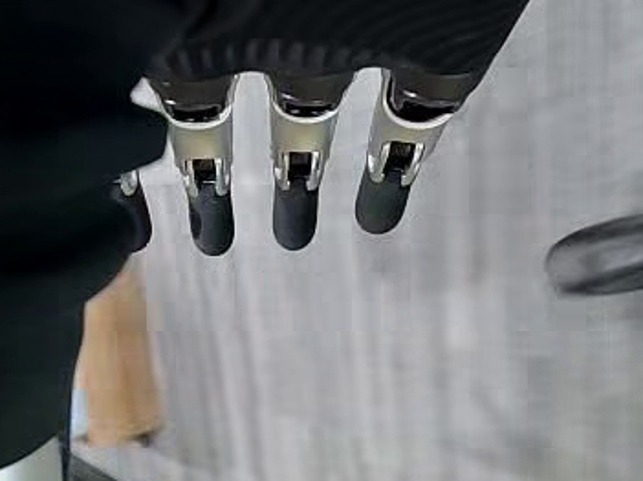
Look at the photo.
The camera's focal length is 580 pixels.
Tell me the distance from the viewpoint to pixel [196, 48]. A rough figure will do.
8 centimetres
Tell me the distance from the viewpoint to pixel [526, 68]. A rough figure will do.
58 centimetres
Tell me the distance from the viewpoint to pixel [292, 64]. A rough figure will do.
9 centimetres
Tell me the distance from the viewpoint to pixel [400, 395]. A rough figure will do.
72 centimetres
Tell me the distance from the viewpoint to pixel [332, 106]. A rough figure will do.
15 centimetres
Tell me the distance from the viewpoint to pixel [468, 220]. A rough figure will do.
63 centimetres
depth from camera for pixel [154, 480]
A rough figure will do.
112 centimetres
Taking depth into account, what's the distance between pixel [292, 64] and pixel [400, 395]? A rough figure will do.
68 centimetres
